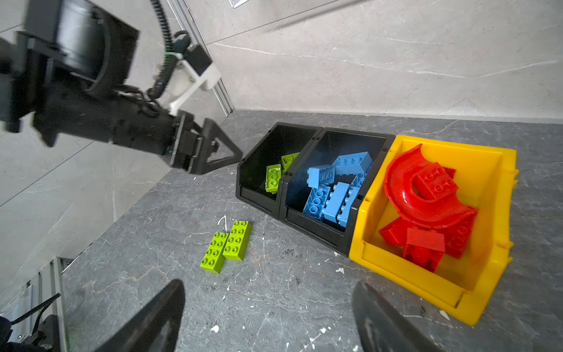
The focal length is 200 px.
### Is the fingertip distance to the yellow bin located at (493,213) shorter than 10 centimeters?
no

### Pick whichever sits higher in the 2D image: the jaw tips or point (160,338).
the jaw tips

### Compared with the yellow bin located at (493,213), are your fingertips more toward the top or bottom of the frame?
bottom

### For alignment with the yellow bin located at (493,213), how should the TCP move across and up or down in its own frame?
right by 22.2 centimeters and down by 3.0 centimeters

